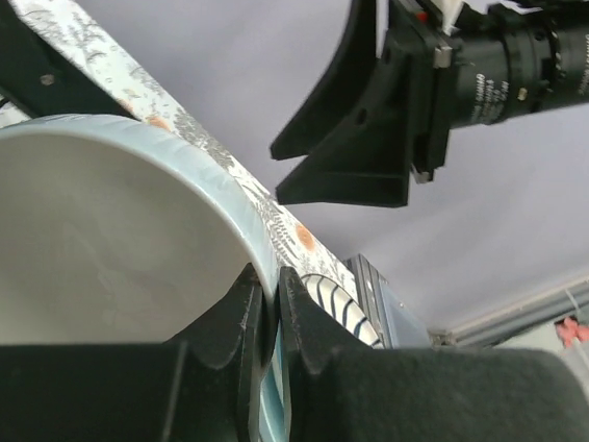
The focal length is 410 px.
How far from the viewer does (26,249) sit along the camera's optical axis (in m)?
0.138

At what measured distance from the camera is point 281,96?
50.0 centimetres

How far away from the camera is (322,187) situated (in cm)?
24.6

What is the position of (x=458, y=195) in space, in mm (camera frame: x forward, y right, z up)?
(606, 239, 37)

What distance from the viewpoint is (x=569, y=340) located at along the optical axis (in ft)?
2.287

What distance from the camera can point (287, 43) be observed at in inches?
18.17

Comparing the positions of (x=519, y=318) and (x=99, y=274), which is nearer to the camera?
(x=99, y=274)

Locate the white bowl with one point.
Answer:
(75, 230)

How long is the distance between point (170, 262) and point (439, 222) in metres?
0.558

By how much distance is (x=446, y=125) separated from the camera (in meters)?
0.220

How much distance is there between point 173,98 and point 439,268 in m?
0.510

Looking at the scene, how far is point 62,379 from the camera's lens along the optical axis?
0.100ft

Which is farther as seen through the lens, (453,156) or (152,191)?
(453,156)

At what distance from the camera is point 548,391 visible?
1.24 inches

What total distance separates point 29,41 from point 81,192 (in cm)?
13.0

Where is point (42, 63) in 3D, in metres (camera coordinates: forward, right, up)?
(0.214, -0.137, 0.086)

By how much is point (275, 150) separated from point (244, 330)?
8.61 inches

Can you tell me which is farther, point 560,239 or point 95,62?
point 560,239
